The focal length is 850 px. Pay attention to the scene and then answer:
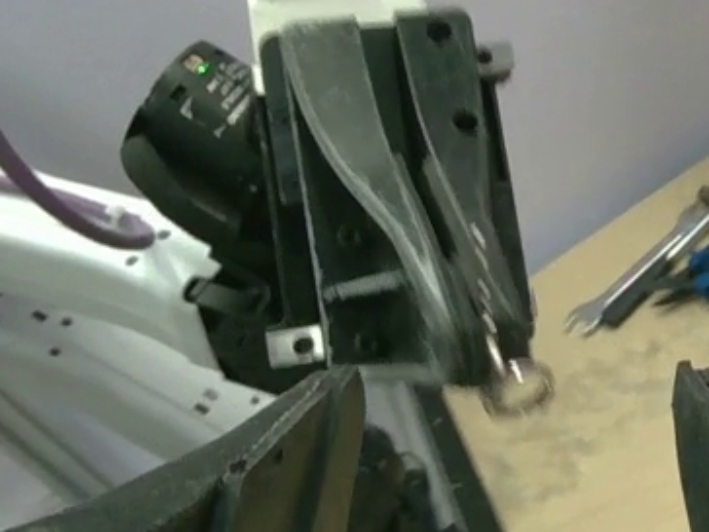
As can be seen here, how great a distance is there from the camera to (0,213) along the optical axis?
1.460ft

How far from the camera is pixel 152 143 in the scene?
0.329 meters

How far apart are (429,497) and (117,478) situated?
33.5cm

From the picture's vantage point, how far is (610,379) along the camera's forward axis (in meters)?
0.646

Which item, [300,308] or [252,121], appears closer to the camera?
[300,308]

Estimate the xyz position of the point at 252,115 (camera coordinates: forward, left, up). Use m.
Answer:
(0.320, 0.036, 0.055)

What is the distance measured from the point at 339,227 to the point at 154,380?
31.1 cm

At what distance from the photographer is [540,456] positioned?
632 mm

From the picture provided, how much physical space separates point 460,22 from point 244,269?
162mm

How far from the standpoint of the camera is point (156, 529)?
76 mm

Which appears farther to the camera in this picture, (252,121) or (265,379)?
(265,379)

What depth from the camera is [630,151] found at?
79.5 cm

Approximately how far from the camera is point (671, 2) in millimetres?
735

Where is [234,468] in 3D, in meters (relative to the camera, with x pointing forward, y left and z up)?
(0.095, 0.012, -0.021)

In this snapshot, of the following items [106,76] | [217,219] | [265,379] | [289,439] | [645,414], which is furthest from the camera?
[106,76]

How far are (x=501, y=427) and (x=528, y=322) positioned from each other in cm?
52.8

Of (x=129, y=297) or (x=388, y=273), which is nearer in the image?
(x=388, y=273)

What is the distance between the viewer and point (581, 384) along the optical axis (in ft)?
2.164

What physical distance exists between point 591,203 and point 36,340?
514 millimetres

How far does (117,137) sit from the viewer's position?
0.722 m

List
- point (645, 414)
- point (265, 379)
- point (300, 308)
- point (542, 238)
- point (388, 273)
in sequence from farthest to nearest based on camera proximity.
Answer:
point (542, 238) > point (645, 414) > point (265, 379) > point (300, 308) > point (388, 273)

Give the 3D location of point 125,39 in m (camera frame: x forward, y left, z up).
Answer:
(0.690, 0.173, 0.176)
